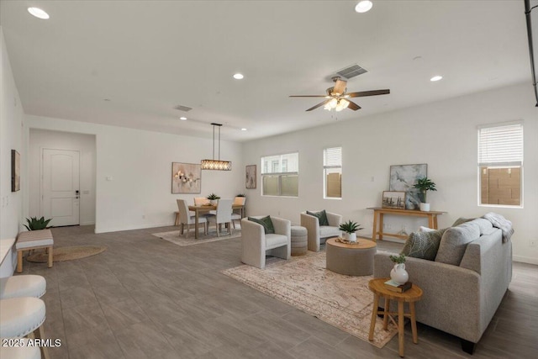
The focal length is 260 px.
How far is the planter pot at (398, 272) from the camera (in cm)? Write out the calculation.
Endpoints: (399, 263), (399, 284)
Physical size ≈ 17.5 cm
Size in the image = 284 - 263 = 21 px
Depth = focal length * physical size / size in the image = 260 * 17.5 / 21 = 216.7 cm
